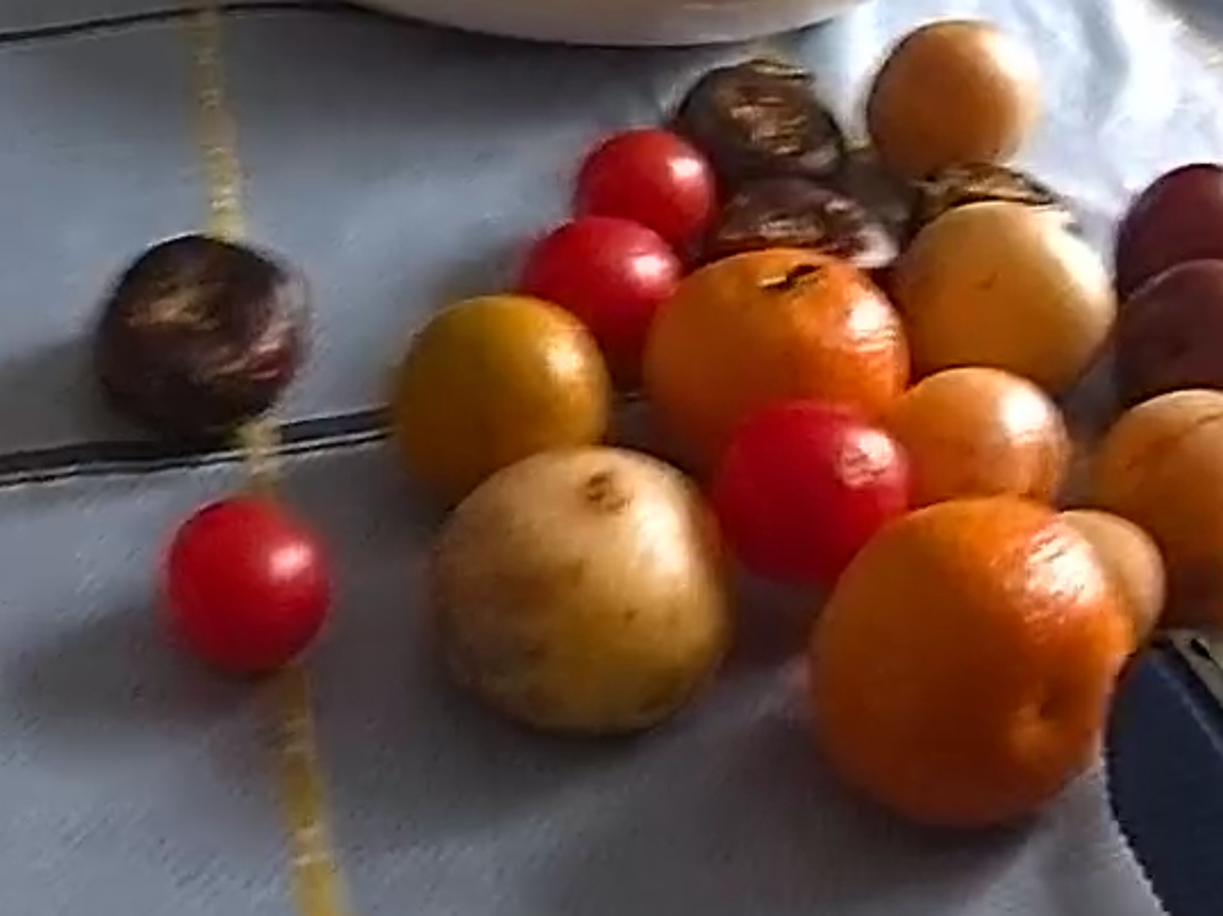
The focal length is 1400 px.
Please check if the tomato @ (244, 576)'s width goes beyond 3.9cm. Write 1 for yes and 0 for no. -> 0
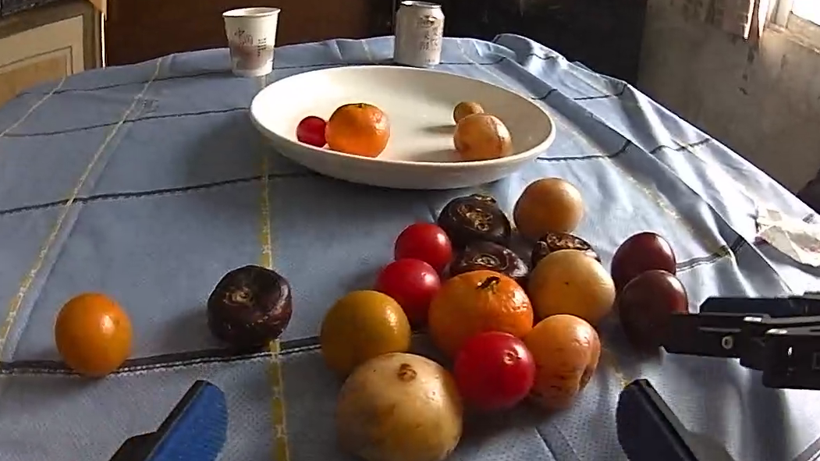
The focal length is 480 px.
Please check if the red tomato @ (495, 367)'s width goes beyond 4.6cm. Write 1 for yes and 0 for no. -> 0
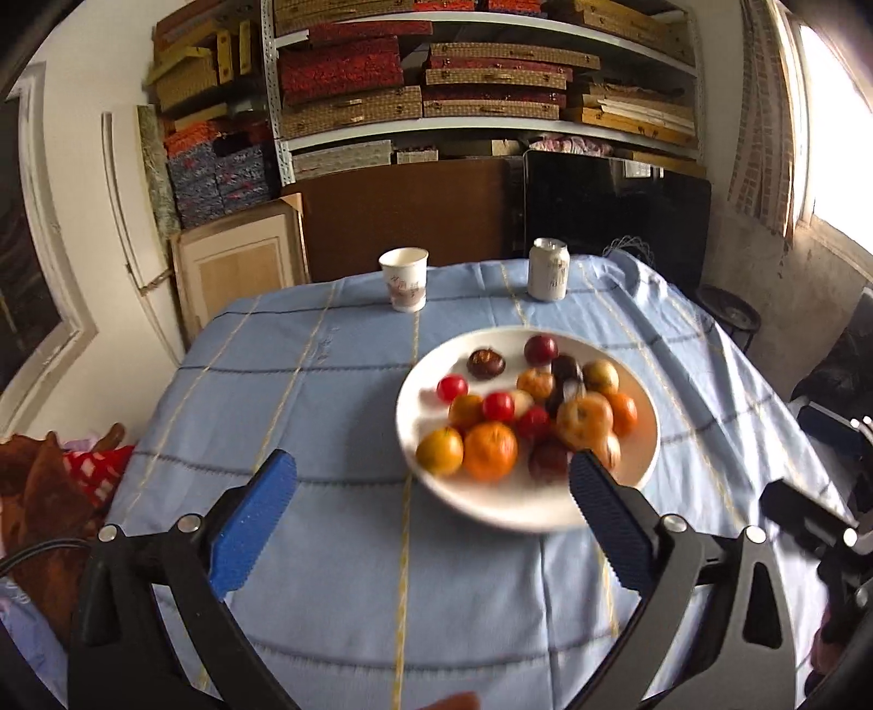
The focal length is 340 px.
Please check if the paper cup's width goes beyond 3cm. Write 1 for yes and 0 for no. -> 1
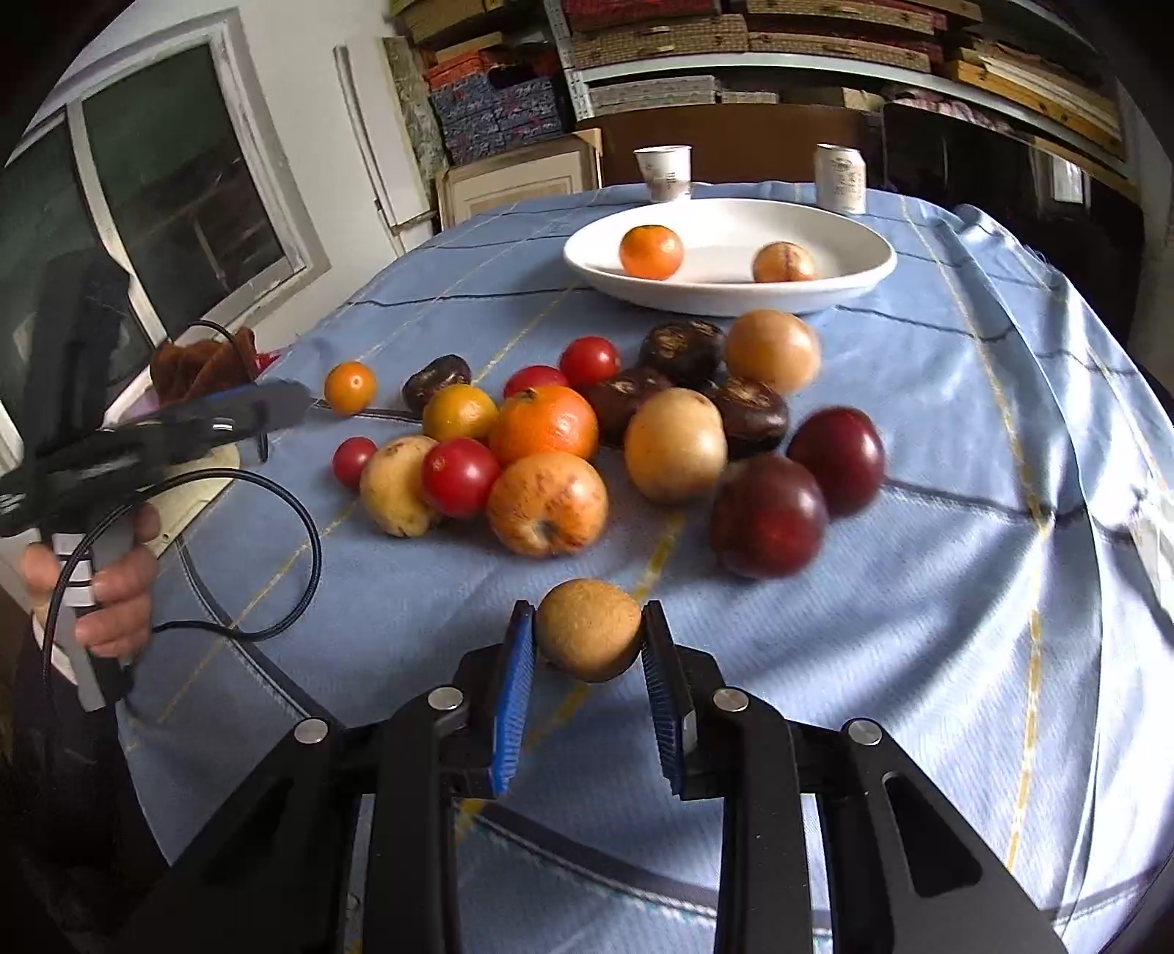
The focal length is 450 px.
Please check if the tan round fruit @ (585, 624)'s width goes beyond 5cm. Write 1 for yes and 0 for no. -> 0
